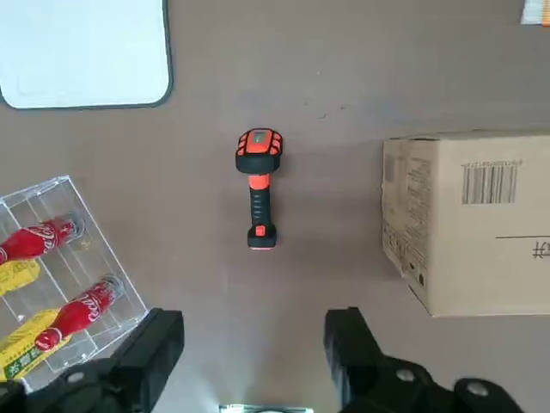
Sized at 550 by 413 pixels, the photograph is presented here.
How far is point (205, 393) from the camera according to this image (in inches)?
27.91

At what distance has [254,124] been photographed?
57.5 centimetres

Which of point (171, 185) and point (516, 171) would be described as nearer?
point (516, 171)

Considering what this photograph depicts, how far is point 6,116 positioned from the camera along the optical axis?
60.4 centimetres

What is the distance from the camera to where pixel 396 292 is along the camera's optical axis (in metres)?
0.627

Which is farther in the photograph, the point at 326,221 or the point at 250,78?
the point at 326,221

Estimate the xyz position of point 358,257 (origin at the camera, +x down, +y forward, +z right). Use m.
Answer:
(0.088, 0.615, 0.150)

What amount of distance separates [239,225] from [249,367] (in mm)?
306

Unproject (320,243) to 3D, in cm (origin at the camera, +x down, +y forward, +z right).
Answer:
(6.2, 61.4, 8.0)

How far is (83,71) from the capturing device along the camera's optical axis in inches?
22.67

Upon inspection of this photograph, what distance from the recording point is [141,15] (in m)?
0.548

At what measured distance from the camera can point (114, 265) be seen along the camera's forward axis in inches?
25.65

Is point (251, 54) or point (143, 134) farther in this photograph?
point (143, 134)

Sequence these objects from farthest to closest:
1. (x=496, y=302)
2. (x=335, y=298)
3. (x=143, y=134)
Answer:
(x=335, y=298), (x=143, y=134), (x=496, y=302)

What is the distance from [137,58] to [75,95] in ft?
0.438

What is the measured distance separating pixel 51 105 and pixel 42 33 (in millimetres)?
117

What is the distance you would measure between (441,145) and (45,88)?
64.9 cm

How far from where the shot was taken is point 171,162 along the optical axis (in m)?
0.600

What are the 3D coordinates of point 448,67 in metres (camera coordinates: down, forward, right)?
(-0.233, 0.538, 0.278)

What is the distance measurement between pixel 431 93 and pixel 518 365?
553 mm

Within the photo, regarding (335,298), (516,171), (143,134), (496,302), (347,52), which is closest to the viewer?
(516,171)

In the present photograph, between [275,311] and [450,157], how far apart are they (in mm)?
440

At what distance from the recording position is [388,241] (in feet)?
1.815
